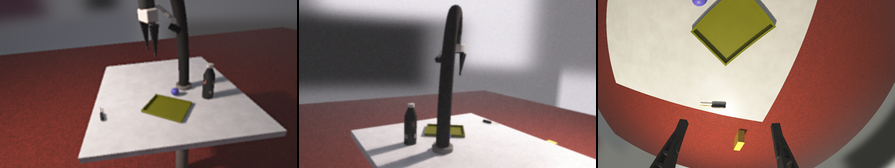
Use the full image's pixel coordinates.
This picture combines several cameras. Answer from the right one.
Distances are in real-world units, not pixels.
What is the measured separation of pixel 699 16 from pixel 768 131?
6.116 ft

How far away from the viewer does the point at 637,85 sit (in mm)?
396

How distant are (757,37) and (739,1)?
118 mm

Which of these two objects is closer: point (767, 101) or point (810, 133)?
point (767, 101)

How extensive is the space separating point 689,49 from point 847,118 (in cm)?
297.7

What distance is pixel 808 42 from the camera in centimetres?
106.6

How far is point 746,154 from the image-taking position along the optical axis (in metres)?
2.272

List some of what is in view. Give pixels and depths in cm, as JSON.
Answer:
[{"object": "screwdriver", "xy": [716, 106], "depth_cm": 45.1}, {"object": "tray", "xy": [733, 26], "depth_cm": 31.0}]

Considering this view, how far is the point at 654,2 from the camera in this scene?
0.233 meters

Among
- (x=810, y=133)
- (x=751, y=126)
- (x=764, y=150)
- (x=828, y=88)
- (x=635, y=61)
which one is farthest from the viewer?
(x=764, y=150)

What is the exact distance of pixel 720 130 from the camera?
1.741 metres

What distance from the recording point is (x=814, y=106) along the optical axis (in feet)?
5.089

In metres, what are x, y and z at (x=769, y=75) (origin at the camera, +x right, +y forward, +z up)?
(0.078, 0.402, 0.030)

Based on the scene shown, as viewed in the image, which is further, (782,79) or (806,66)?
(806,66)

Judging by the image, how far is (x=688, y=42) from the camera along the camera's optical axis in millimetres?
327

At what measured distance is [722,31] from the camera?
1.037 ft

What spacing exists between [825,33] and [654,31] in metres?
1.420

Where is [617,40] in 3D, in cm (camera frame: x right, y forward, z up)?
(-56.8, 26.7, 20.4)
